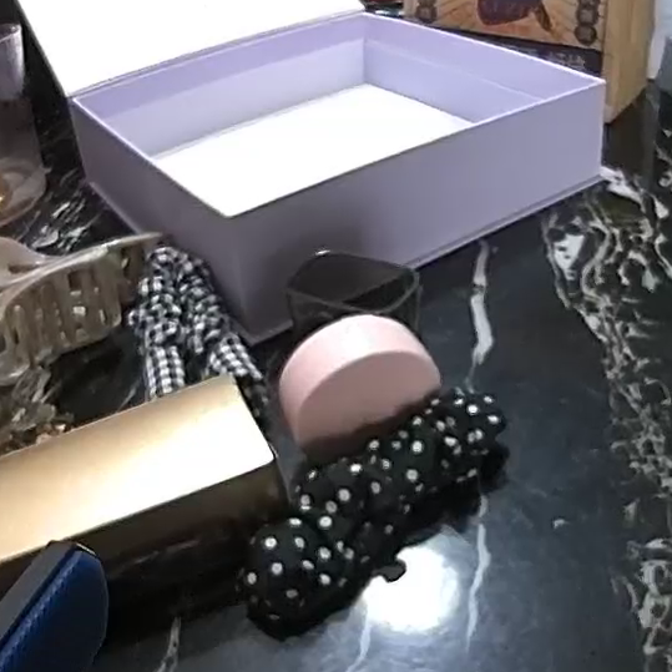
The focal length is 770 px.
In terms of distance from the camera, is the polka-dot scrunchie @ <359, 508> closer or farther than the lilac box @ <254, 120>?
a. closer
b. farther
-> a. closer
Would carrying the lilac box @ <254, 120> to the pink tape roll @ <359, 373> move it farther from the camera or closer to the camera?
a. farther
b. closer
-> b. closer
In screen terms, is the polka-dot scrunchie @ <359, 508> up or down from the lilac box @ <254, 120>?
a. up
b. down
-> b. down
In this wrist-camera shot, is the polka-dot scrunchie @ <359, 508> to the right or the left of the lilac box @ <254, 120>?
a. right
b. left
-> a. right
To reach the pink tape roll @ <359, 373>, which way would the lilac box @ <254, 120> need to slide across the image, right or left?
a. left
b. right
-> b. right
